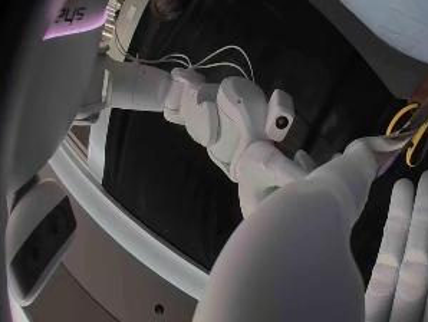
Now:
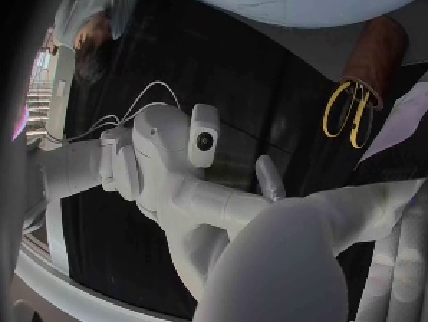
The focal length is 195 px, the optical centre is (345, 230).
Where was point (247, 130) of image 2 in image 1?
[302, 114]
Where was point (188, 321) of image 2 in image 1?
[206, 270]
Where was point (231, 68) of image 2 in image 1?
[299, 51]
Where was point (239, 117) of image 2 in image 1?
[297, 99]
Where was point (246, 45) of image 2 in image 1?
[317, 35]
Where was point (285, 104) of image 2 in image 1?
[342, 102]
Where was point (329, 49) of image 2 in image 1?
[399, 66]
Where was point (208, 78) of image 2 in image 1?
[276, 53]
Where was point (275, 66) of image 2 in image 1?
[340, 64]
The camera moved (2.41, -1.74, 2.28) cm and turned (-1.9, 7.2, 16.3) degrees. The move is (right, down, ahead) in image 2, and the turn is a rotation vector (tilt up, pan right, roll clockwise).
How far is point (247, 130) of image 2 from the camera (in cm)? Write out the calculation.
In image 1: (302, 114)
Lens distortion: too large to triangulate
Depth: about 94.1 cm
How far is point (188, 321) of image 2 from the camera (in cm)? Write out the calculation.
In image 1: (206, 270)
Lens distortion: too large to triangulate
Depth: about 111.6 cm
